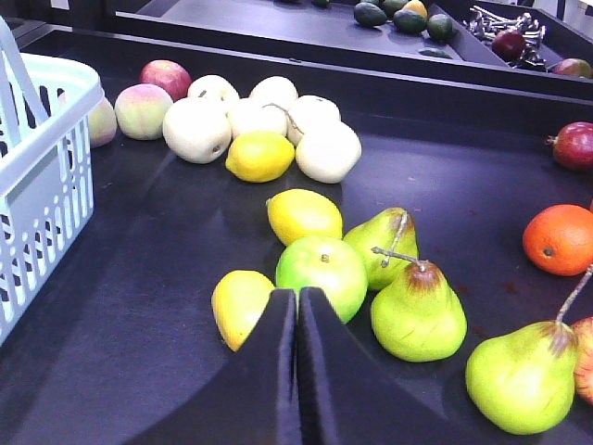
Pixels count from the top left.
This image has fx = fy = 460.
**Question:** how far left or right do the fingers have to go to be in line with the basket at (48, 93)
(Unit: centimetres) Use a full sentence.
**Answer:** Compared with the fingertips, the basket at (48, 93) sits off to the side by 22.9 centimetres to the left.

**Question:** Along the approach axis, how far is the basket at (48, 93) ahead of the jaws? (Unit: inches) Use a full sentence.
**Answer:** In the pointing direction, the distance still to close between the jaws and the basket at (48, 93) is 13.7 inches.

